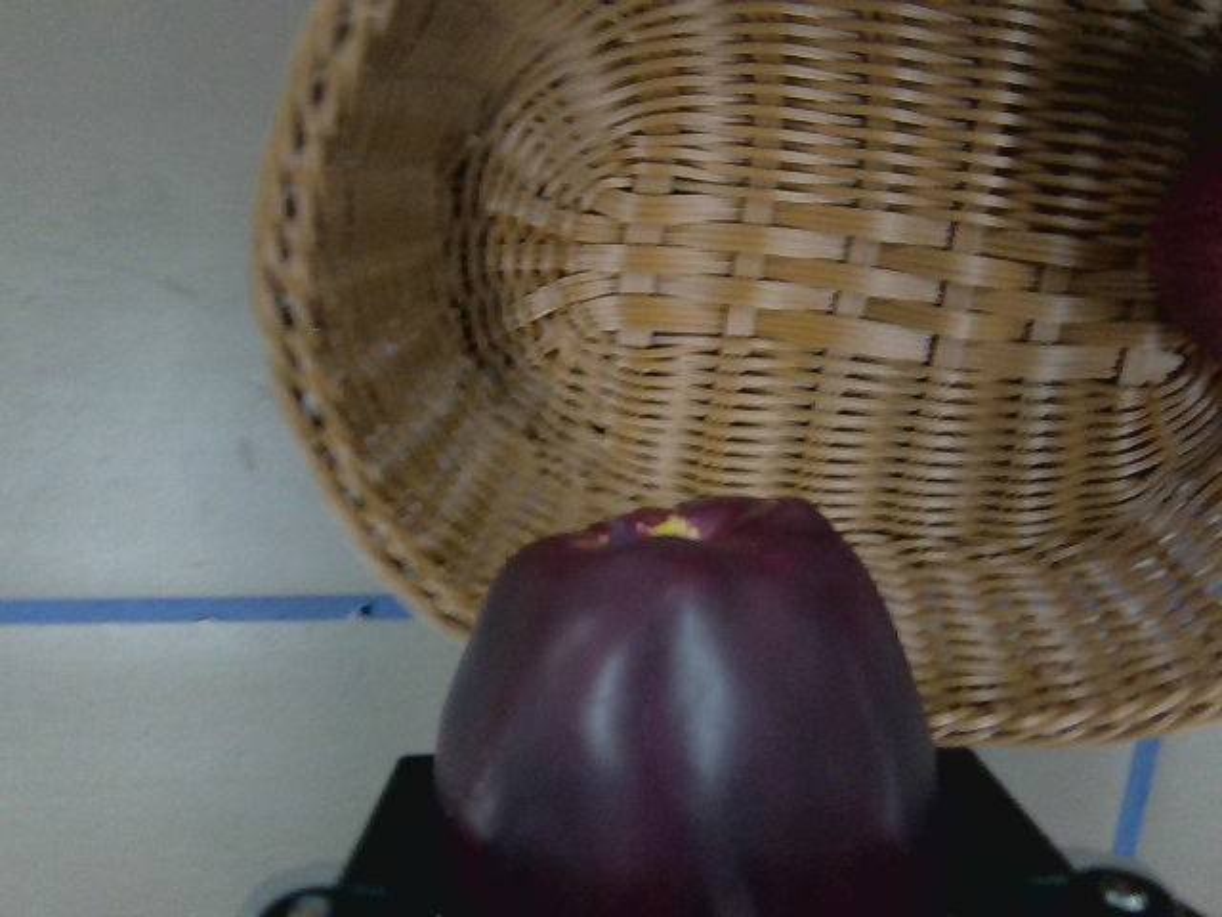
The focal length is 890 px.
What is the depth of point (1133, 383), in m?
0.277
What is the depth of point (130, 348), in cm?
28.6
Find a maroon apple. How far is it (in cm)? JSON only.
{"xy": [684, 734], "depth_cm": 12.2}
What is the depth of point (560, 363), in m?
0.277
